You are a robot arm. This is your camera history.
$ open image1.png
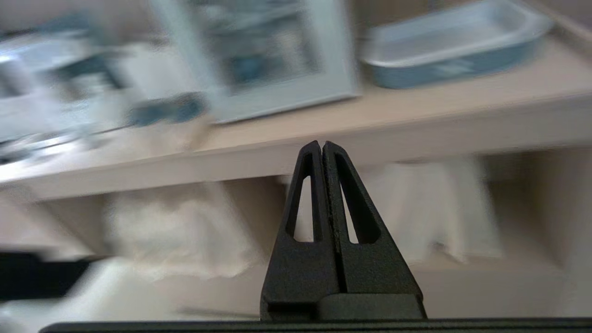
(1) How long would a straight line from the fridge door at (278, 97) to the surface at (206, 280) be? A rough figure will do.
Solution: 84 centimetres
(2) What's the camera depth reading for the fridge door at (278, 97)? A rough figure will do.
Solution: 71 centimetres
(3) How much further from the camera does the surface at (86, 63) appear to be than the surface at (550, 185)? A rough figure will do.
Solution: 41 centimetres
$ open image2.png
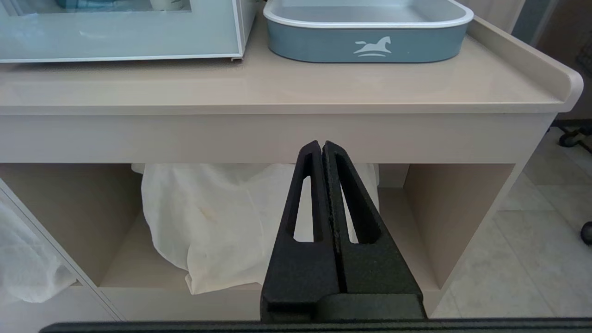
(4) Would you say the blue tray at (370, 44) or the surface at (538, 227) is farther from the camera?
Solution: the surface at (538, 227)
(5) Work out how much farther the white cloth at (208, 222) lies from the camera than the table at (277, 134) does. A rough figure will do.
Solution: 26 centimetres
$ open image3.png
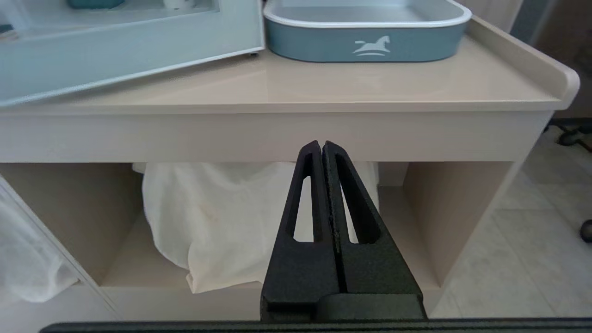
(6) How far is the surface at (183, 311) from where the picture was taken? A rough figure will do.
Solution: 79 centimetres
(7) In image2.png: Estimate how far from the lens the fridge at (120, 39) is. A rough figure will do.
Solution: 43 centimetres
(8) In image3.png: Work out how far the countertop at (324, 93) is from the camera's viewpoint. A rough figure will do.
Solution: 39 centimetres
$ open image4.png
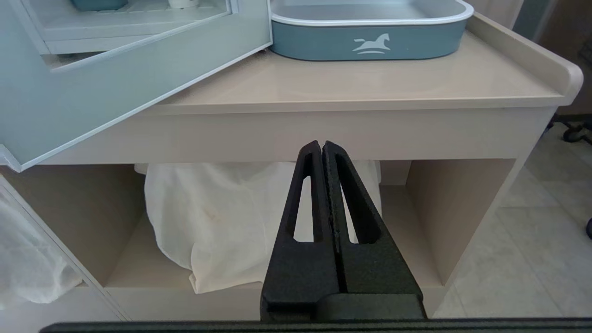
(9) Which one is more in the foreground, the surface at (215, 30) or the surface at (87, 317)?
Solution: the surface at (215, 30)
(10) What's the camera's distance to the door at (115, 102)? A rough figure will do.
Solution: 31 centimetres
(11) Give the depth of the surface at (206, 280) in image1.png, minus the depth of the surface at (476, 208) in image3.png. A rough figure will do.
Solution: 64 centimetres
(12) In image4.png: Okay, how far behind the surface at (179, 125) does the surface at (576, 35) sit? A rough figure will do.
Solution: 102 centimetres
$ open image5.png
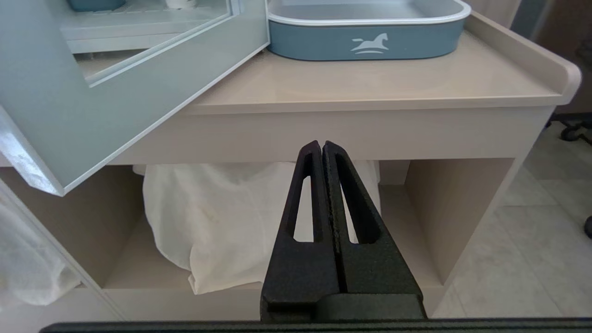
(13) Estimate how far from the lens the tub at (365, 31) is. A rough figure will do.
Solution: 44 centimetres
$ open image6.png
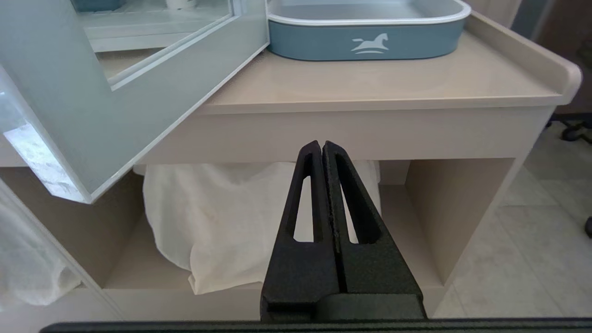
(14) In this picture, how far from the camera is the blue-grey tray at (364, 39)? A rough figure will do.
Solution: 44 centimetres
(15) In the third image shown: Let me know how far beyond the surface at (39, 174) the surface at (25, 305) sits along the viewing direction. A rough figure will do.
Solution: 22 centimetres
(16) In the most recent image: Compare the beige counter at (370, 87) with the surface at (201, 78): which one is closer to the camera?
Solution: the surface at (201, 78)
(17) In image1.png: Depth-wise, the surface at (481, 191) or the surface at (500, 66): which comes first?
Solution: the surface at (500, 66)
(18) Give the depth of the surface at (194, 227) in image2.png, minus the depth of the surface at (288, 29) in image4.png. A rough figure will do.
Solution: 22 centimetres
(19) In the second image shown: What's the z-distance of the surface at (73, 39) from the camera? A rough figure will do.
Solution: 43 centimetres
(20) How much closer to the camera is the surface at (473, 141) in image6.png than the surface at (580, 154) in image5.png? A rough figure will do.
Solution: 116 centimetres
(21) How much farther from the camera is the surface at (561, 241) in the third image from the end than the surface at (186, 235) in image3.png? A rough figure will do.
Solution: 54 centimetres
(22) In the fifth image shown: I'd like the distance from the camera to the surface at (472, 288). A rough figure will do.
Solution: 111 centimetres
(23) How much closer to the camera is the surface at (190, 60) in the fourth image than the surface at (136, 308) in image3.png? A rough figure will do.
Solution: 42 centimetres
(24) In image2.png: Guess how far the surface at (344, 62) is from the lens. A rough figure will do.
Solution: 46 centimetres
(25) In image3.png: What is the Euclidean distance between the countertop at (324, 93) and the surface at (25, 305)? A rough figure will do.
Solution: 95 centimetres
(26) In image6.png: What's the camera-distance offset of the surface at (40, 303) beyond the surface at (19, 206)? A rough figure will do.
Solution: 19 centimetres
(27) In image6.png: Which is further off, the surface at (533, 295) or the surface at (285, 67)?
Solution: the surface at (533, 295)
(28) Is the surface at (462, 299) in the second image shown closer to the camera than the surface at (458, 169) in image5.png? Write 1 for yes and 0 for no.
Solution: 0
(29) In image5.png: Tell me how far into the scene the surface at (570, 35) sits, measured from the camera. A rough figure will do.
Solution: 143 centimetres
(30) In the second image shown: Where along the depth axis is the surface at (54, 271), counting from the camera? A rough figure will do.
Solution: 71 centimetres
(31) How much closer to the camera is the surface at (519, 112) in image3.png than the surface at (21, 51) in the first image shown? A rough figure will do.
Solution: 72 centimetres
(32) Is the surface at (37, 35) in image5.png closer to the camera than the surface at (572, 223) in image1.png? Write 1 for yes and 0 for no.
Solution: 1
